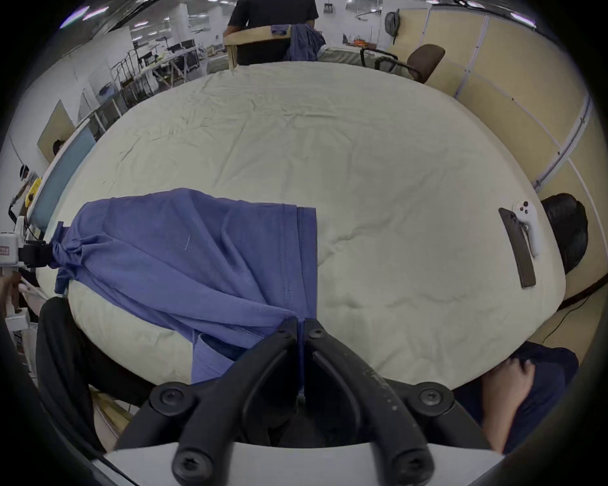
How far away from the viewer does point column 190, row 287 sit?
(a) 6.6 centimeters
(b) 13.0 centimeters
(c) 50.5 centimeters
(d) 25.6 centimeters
b
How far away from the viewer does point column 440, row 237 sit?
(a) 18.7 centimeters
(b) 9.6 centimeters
a
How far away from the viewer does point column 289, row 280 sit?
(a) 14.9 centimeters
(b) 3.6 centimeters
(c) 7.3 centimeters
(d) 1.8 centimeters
a
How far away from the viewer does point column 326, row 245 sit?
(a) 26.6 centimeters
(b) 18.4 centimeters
b
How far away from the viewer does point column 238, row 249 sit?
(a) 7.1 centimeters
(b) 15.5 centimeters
b
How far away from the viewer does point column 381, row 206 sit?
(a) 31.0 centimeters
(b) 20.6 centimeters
b
